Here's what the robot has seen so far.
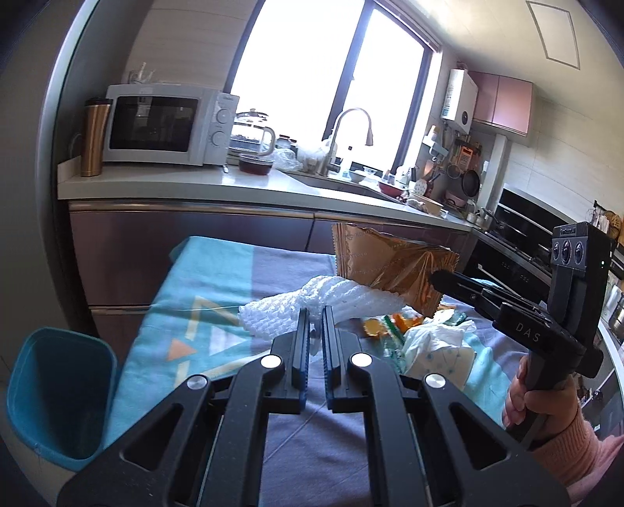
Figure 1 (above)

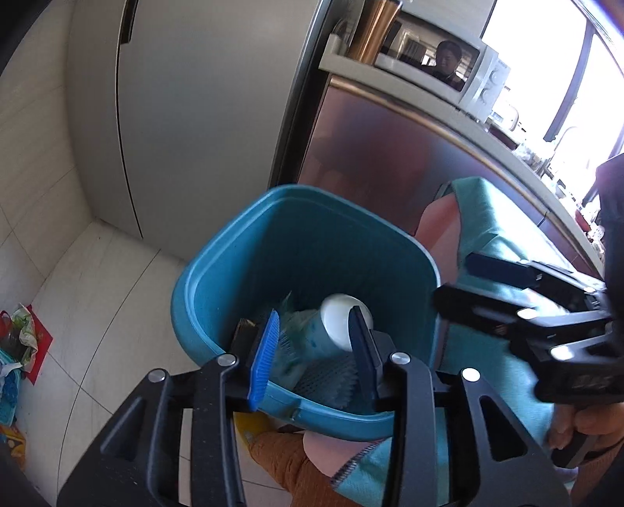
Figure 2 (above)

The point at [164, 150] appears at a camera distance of 50.5 cm.
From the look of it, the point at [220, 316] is 22.9 cm from the camera.
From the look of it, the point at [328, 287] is 31.0 cm from the camera.
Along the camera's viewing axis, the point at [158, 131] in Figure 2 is 46.3 cm out.
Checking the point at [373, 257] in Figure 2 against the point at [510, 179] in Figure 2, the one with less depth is the point at [373, 257] in Figure 2.
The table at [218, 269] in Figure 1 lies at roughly 37.5 cm from the camera.
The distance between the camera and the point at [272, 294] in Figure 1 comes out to 36.0 cm.
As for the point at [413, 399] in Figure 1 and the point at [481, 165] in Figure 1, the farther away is the point at [481, 165] in Figure 1.
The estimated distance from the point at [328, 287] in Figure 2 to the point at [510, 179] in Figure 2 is 56.0 cm.
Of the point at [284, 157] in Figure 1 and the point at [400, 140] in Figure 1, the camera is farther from the point at [400, 140] in Figure 1.
